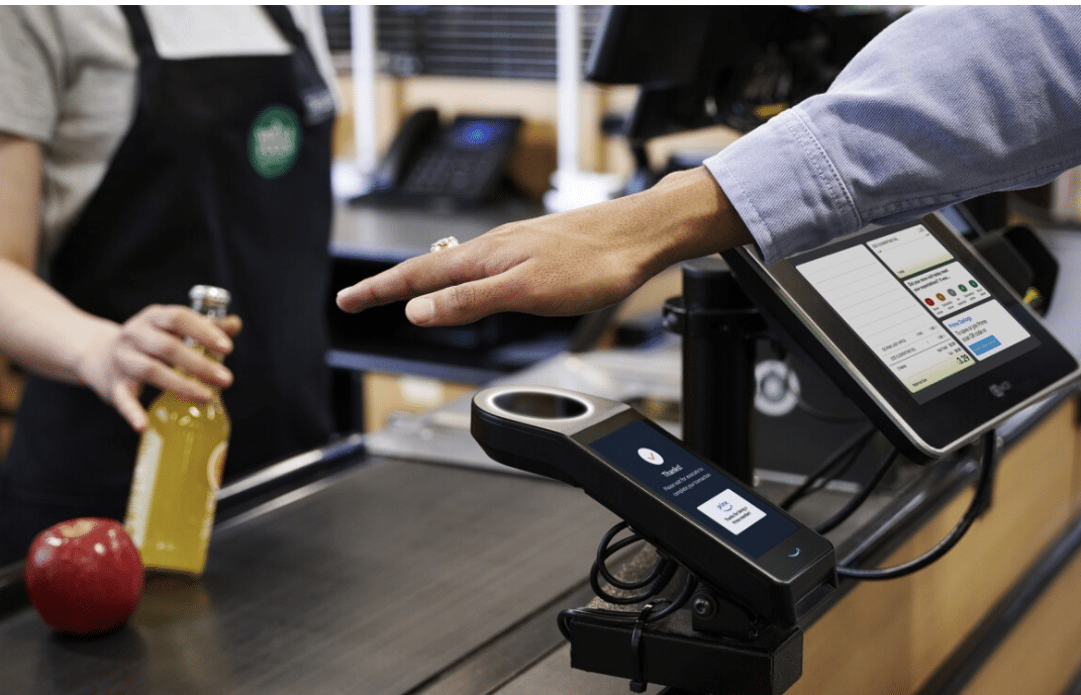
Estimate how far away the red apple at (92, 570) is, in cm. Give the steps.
Opposite edges: (25, 577), (144, 577)
Real size: about 10.0 cm
Size in the image = 144 - 25 = 119 px
Focal length: about 1220 px
Distance = focal length * real size / size in the image = 1220 * 10.0 / 119 = 102.5 cm
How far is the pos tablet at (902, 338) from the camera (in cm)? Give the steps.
Opposite edges: (739, 247), (947, 454)
Real size: about 22.7 cm
Size in the image = sqrt((947 - 739)^2 + (454 - 247)^2) = 293 px
Distance = focal length * real size / size in the image = 1220 * 22.7 / 293 = 94.5 cm
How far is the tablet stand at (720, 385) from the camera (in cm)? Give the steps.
Opposite edges: (715, 257), (715, 464)
Real size: about 16.9 cm
Size in the image = 464 - 257 = 207 px
Distance = focal length * real size / size in the image = 1220 * 16.9 / 207 = 99.6 cm
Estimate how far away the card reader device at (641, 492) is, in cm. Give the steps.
Opposite edges: (487, 389), (826, 591)
Real size: about 25.8 cm
Size in the image = sqrt((826 - 487)^2 + (591 - 389)^2) = 395 px
Distance = focal length * real size / size in the image = 1220 * 25.8 / 395 = 79.7 cm
